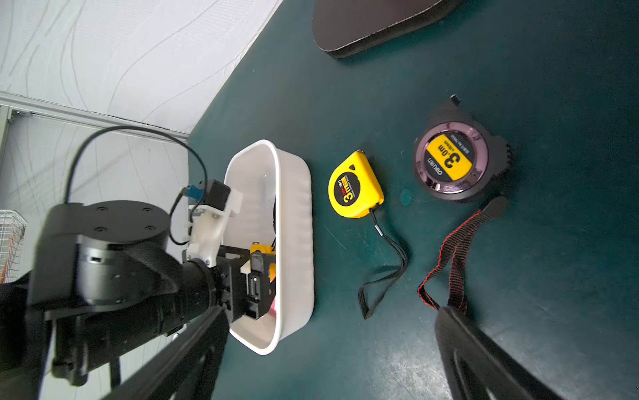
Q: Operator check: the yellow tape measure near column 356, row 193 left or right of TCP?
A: right
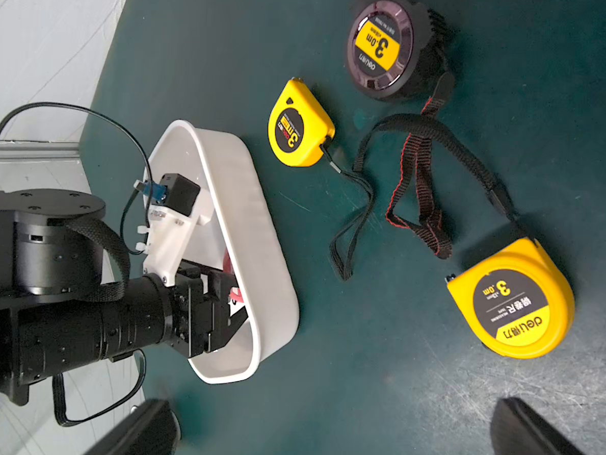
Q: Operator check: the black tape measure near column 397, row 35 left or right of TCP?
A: right
